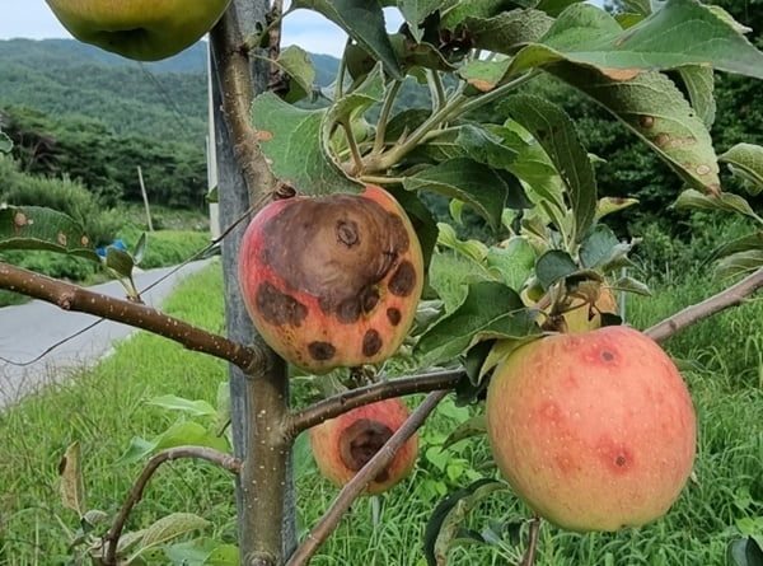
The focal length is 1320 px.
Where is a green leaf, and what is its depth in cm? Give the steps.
Location: (654, 120)
Edges: (561, 64), (720, 182)
Apparent size = √((720 - 561)² + (182 - 64)²) = 198 px
True size ≈ 6.8 cm
Depth = focal length × true size / apparent size = 1320 × 6.8 / 198 = 45.3 cm
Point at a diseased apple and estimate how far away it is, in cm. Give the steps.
Location: (593, 427)
Edges: (499, 366), (682, 486)
Apparent size = √((682 - 499)² + (486 - 366)²) = 219 px
True size ≈ 8.8 cm
Depth = focal length × true size / apparent size = 1320 × 8.8 / 219 = 53.0 cm
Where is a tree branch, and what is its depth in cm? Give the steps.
Location: (369, 397)
Edges: (285, 422), (463, 370)
Apparent size = √((463 - 285)² + (422 - 370)²) = 185 px
True size ≈ 7.7 cm
Depth = focal length × true size / apparent size = 1320 × 7.7 / 185 = 54.9 cm
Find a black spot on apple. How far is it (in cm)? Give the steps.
Location: (363, 444)
Edges: (354, 471), (370, 420)
Apparent size = √((370 - 354)² + (471 - 420)²) = 53 px
True size ≈ 3.1 cm
Depth = focal length × true size / apparent size = 1320 × 3.1 / 53 = 77.2 cm
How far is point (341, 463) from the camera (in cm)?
77.5
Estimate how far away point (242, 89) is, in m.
0.534
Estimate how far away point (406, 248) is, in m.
0.527
